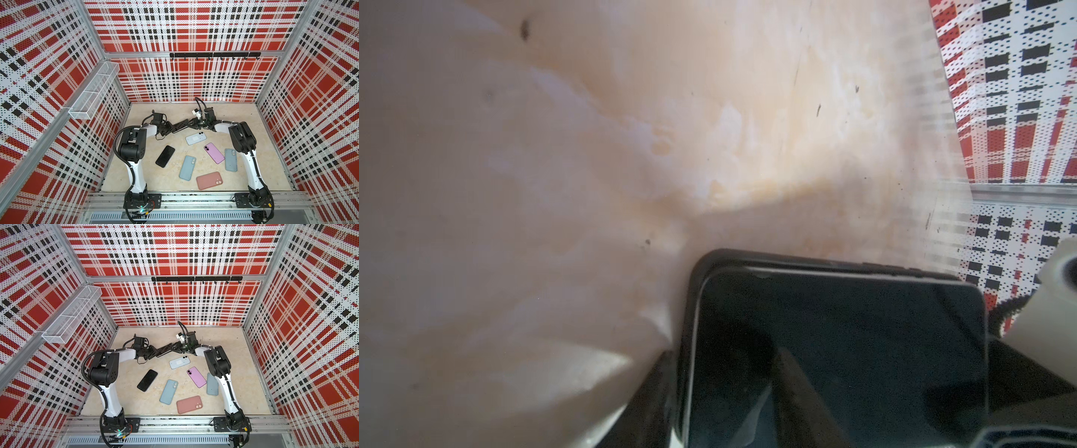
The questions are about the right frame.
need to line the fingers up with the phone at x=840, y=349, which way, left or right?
Right.
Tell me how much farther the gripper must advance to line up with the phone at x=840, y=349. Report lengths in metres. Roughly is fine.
0.01 m.
